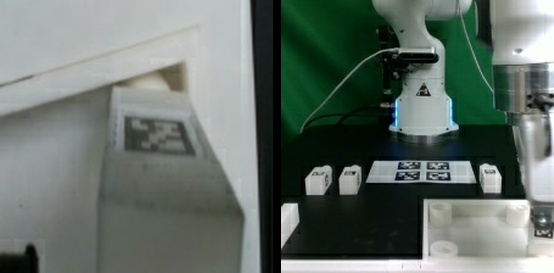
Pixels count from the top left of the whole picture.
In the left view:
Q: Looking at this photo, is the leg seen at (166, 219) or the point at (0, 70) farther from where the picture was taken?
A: The point at (0, 70) is farther.
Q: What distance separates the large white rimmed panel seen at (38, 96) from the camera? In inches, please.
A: The camera is 4.6in from the large white rimmed panel seen at (38, 96).
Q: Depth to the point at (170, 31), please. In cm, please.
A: Roughly 11.5cm from the viewpoint.
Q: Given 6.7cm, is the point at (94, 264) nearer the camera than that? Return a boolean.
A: false
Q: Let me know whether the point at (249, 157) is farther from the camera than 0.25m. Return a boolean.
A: false
